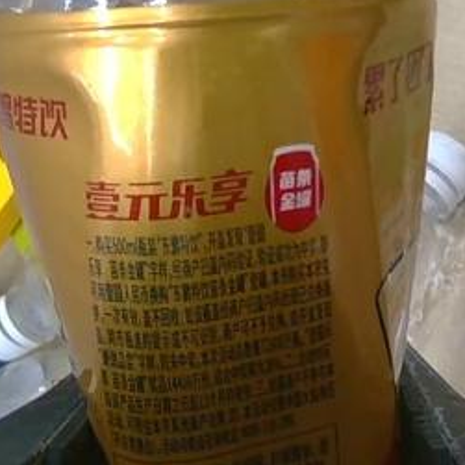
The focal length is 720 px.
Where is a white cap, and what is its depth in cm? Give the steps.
Location: (452, 169)
Endpoints: (448, 218), (455, 139)
Size in pixels = √((455 - 448)² + (218 - 139)²) = 79 px
Real size ≈ 3.2 cm
Distance from the camera = focal length · real size / size in pixels = 720 · 3.2 / 79 = 29.2 cm
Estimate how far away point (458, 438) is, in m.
0.091
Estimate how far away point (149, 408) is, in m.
0.084
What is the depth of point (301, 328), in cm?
8.6
